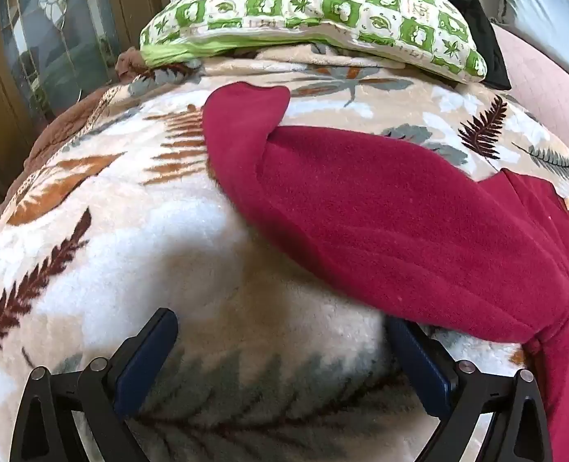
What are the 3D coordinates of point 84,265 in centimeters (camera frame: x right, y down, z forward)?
(-12.6, 2.0, 12.2)

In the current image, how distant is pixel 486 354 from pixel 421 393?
5.5 centimetres

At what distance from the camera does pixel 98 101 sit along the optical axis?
242 mm

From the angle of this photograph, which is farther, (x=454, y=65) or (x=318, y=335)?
(x=454, y=65)

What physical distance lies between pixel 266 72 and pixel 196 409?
0.36 metres

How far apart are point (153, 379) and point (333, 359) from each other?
74 mm

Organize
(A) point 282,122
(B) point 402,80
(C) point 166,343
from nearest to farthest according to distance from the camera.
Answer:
(C) point 166,343 → (A) point 282,122 → (B) point 402,80

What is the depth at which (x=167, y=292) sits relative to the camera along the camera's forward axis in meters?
0.11

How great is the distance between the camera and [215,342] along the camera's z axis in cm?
9.8

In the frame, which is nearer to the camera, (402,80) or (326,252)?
(326,252)

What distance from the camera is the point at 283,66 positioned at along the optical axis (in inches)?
11.44

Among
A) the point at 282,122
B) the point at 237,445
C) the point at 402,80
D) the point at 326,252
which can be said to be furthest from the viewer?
the point at 402,80

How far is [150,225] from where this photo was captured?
0.460 feet

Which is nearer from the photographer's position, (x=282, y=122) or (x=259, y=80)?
(x=282, y=122)

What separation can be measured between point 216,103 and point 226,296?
193mm

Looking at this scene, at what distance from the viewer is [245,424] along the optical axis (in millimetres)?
75

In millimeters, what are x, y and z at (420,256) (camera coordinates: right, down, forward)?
(62, 11, 104)

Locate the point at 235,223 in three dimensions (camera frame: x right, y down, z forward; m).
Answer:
(-0.027, -0.004, 0.139)

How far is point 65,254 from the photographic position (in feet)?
0.41

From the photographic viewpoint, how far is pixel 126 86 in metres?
0.25

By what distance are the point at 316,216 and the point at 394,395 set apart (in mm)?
92

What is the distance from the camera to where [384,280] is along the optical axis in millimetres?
100

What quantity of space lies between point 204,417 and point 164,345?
3.4cm
